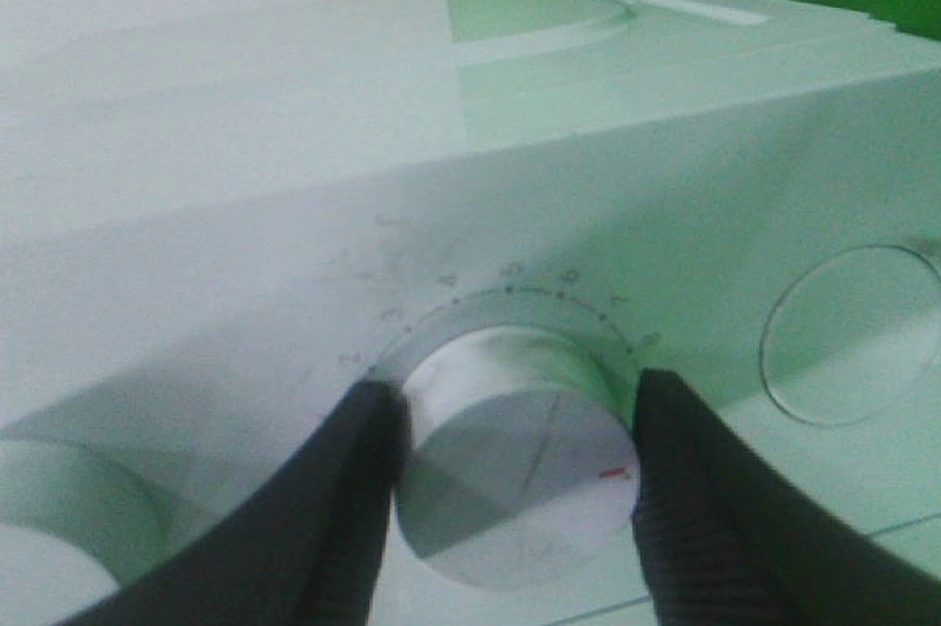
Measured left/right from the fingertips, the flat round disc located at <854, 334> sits 2.3in right.
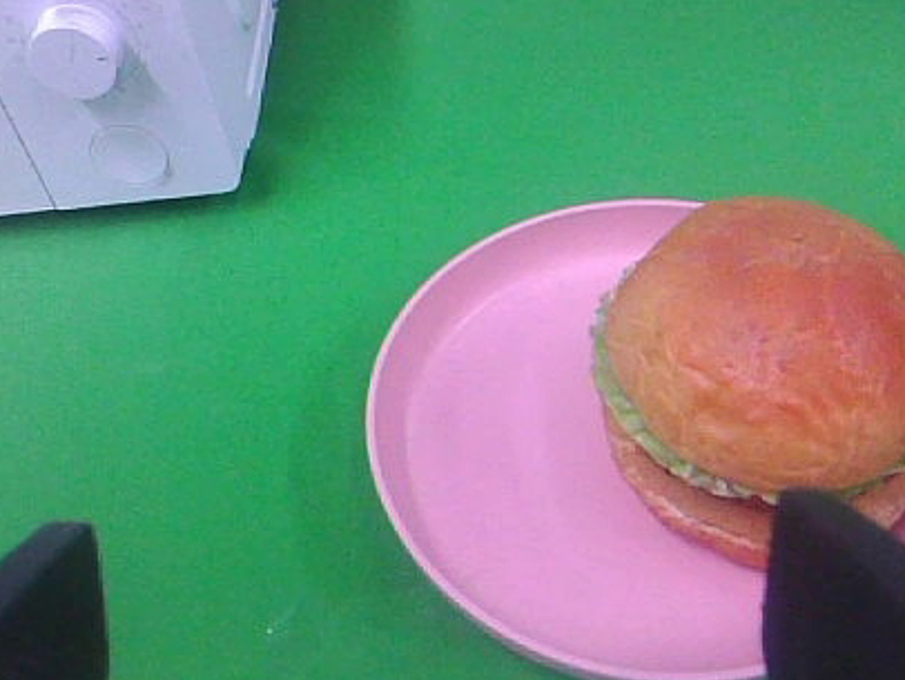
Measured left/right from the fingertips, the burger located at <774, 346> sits 4.2in right.
